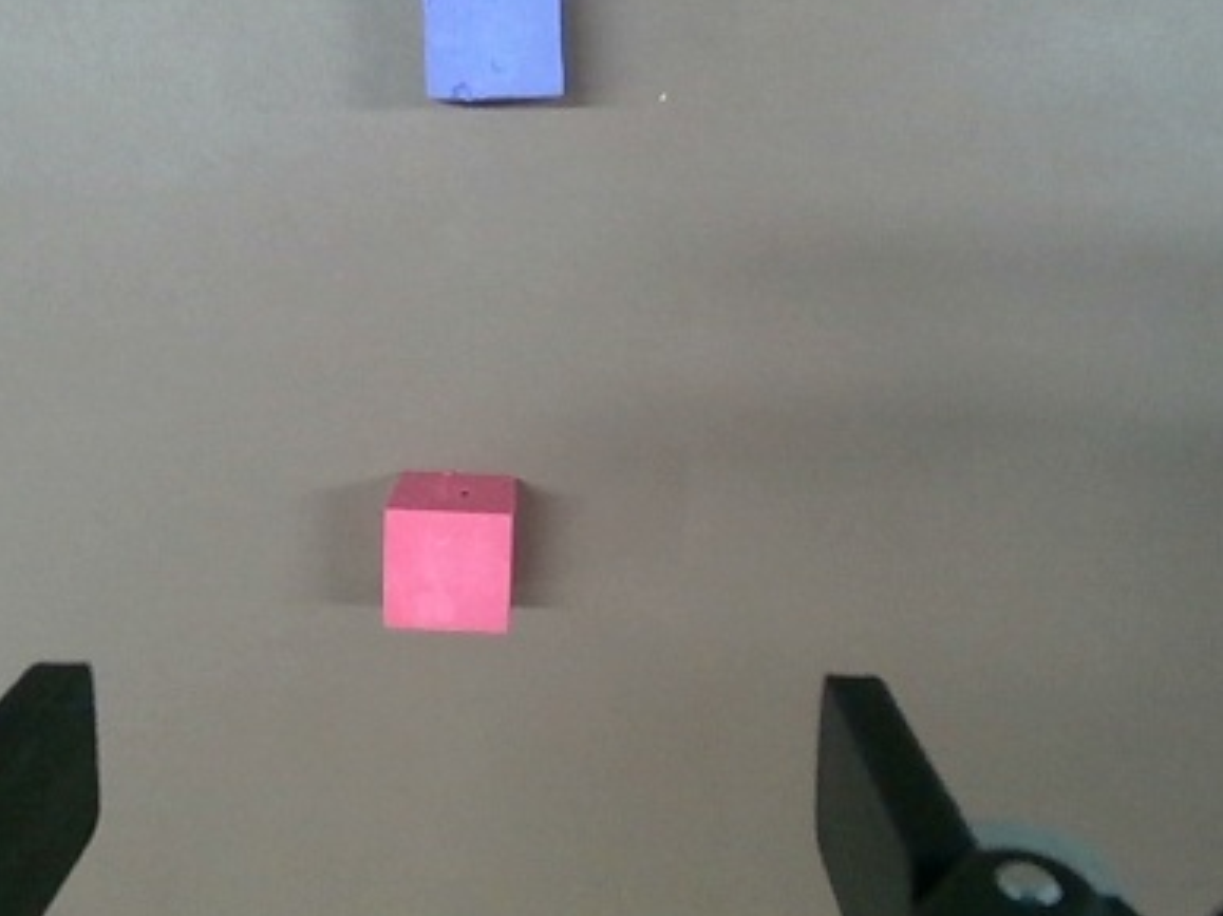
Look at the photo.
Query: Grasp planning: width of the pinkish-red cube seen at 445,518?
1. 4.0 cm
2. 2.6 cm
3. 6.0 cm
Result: 3
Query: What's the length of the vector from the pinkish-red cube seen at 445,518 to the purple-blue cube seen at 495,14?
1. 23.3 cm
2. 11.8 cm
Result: 1
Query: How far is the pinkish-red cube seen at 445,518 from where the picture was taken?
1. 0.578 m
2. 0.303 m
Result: 1
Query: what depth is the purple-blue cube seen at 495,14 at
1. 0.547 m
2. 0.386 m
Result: 1
